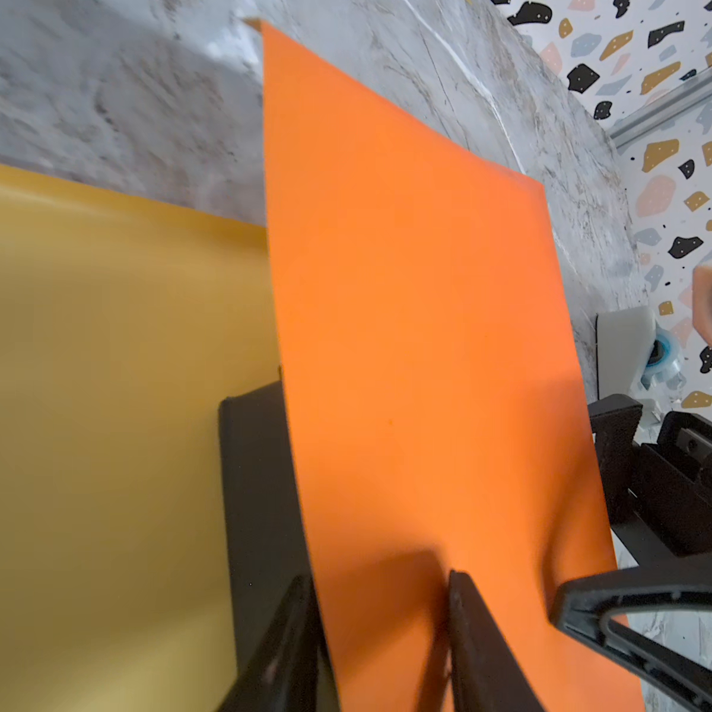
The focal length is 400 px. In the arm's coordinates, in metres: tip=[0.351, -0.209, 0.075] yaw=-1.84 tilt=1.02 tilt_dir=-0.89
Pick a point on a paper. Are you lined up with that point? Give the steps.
Paper: pixel (448, 476)
Where the gripper would land if lowered straight down: (388, 596)
Offset right in the image ≈ 0.007 m
Offset up in the image ≈ 0.026 m
Image right, in the arm's axes = (cos(yaw), sin(yaw)) = (cos(-1.84), sin(-1.84)) = (-0.266, -0.964)
Image up, in the arm's axes = (-sin(yaw), cos(yaw)) = (0.964, -0.266)
Move = offset right × image right + offset up × image up = 0.007 × (-0.266, -0.964) + 0.026 × (0.964, -0.266) = (0.023, -0.014) m
Target = tip + move = (0.351, -0.209) + (0.023, -0.014) = (0.374, -0.223) m
Distance to move = √(0.023² + (-0.014)²) = 0.027 m
Lined up (within 0.02 m)? 0.027 ≥ 0.02, so no
